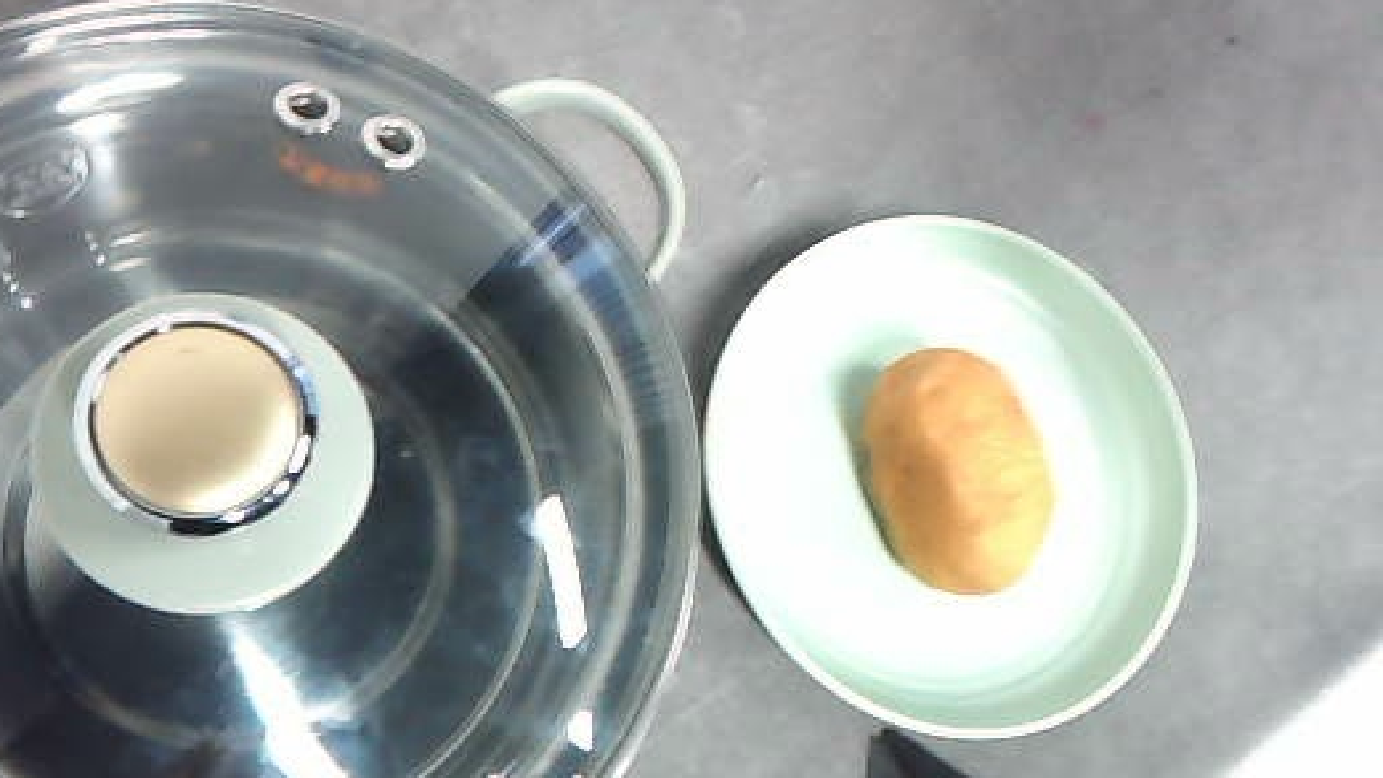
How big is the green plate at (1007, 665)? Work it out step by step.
Real size ≈ 20.6 cm
Edges: (764, 289), (1139, 664)
Apparent size = √((1139 − 764)² + (664 − 289)²) = 530 px
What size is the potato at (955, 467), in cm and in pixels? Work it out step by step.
Real size ≈ 9.2 cm
Edges: (923, 352), (990, 590)
Apparent size = √((990 − 923)² + (590 − 352)²) = 247 px
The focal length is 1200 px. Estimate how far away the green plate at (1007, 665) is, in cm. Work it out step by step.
Distance = focal length × real size ÷ apparent size = 1200 × 20.6 ÷ 530 = 46.6 cm
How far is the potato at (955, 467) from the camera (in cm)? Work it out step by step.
Distance = focal length × real size ÷ apparent size = 1200 × 9.2 ÷ 247 = 44.7 cm
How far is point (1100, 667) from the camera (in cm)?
47.2
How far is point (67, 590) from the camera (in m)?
0.384
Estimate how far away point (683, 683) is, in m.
0.452
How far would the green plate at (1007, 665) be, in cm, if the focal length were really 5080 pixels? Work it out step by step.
Distance = focal length × real size ÷ apparent size = 5080 × 20.6 ÷ 530 = 197.4 cm
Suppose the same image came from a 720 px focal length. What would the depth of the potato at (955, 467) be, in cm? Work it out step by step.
Distance = focal length × real size ÷ apparent size = 720 × 9.2 ÷ 247 = 26.8 cm
